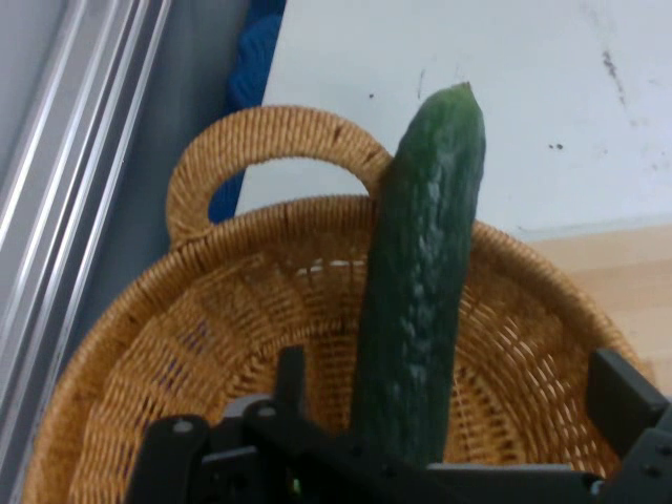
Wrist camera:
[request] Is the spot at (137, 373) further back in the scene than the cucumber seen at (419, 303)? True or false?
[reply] True.
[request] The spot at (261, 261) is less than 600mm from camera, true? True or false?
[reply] True.
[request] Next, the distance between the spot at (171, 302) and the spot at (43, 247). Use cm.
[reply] 13.7
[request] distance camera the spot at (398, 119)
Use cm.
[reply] 40.3
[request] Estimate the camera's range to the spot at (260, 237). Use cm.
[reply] 29.9
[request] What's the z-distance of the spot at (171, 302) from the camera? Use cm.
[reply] 30.4
